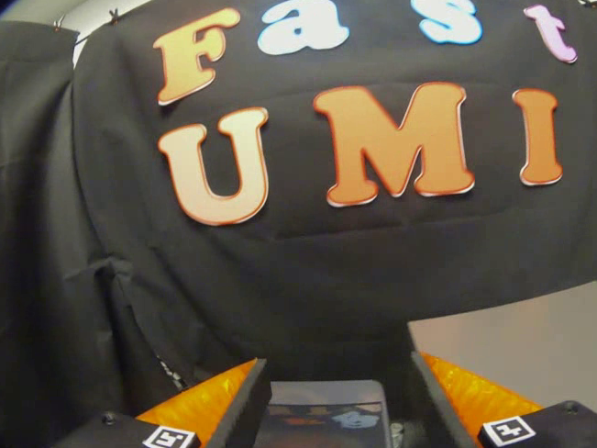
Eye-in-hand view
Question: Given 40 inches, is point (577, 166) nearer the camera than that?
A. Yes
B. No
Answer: A

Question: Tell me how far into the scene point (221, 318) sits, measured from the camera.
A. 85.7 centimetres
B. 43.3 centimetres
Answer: A

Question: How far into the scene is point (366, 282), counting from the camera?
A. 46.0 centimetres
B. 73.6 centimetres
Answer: B

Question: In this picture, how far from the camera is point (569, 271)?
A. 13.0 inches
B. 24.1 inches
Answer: B

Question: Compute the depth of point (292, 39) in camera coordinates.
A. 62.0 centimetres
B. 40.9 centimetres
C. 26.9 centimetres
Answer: A

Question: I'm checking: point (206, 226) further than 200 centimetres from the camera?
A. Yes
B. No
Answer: B

